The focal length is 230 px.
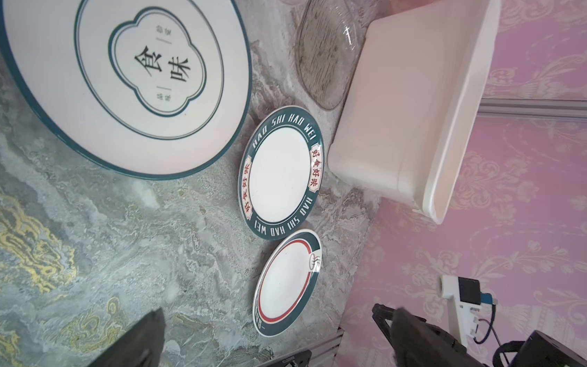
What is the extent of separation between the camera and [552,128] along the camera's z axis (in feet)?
2.094

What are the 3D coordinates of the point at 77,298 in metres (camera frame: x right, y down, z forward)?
(-0.183, 0.091, 0.183)

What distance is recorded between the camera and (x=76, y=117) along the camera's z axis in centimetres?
15.4

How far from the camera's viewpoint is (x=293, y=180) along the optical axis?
371mm

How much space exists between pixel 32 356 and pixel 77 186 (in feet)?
0.431

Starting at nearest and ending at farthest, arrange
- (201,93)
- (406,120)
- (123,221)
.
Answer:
(123,221) → (201,93) → (406,120)

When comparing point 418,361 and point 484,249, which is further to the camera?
point 484,249

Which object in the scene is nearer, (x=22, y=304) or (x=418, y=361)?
(x=418, y=361)

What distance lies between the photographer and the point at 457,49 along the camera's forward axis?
34.2cm

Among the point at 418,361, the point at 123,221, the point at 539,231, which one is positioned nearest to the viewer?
the point at 418,361

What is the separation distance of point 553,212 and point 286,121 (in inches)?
27.23

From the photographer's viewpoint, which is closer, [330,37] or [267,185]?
[267,185]

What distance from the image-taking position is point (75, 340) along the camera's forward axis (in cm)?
18.8

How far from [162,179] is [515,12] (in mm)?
670

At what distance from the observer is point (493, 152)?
2.256 ft

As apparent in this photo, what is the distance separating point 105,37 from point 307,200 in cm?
31.2

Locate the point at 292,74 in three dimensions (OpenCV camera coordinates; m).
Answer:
(-0.002, -0.141, 0.328)

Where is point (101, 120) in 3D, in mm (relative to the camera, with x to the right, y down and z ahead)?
(-146, -44, 168)

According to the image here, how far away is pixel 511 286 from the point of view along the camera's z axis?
0.592 m

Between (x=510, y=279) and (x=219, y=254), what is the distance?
699 mm

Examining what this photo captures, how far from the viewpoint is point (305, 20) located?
0.323 metres

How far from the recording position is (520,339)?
560 millimetres

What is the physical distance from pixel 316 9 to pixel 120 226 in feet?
1.154
